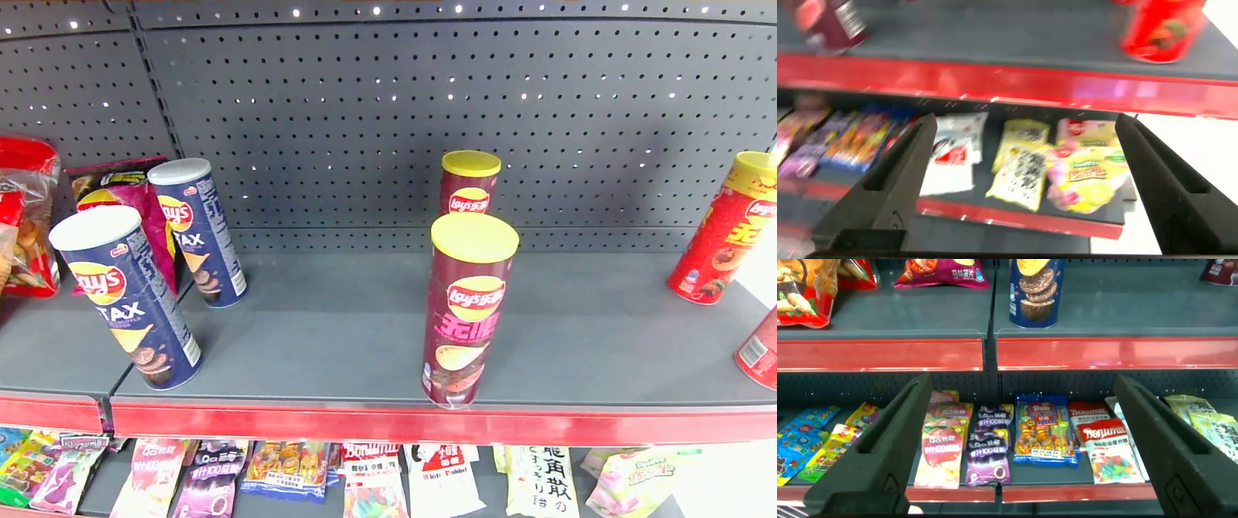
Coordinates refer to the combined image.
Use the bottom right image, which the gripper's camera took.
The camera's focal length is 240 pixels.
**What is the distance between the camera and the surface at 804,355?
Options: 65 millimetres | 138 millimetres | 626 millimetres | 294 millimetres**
294 millimetres

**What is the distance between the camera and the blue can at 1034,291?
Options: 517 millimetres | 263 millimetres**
263 millimetres

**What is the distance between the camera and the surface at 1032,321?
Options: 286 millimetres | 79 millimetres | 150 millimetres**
286 millimetres

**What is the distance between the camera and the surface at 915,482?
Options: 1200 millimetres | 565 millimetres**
565 millimetres

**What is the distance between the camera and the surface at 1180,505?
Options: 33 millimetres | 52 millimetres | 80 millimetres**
80 millimetres

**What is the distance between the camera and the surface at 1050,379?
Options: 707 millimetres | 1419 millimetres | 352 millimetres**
707 millimetres

